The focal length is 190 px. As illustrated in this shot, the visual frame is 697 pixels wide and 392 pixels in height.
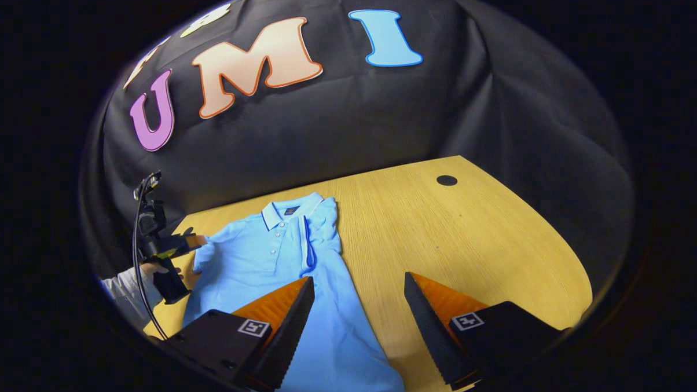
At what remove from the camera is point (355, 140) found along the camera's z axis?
485 mm

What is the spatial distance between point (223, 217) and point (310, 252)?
393 mm

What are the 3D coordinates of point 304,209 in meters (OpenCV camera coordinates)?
(-0.103, 0.036, 0.421)

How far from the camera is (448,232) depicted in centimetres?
27.2

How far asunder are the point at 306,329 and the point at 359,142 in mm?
486

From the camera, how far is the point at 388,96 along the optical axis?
1.373 ft

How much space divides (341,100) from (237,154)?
328mm

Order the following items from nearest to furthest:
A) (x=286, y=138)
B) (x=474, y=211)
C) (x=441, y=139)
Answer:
(x=474, y=211), (x=286, y=138), (x=441, y=139)

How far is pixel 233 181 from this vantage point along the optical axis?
493 millimetres

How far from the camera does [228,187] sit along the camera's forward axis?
505 millimetres

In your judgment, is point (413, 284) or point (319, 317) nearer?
point (413, 284)

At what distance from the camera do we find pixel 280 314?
0.080 m

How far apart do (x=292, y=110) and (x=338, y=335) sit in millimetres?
512

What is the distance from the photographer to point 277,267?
0.272m

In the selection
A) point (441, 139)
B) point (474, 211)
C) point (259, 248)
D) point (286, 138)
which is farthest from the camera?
point (441, 139)

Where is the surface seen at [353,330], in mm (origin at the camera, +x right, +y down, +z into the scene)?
(3, 180, 165)

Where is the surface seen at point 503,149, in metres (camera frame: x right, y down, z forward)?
(0.645, -0.227, 0.548)

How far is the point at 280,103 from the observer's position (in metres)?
0.387

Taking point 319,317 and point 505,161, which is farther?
point 505,161

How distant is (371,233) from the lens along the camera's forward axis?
0.310 metres

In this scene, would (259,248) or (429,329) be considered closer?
(429,329)

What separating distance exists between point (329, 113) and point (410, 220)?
0.346m

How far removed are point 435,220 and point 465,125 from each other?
0.469m
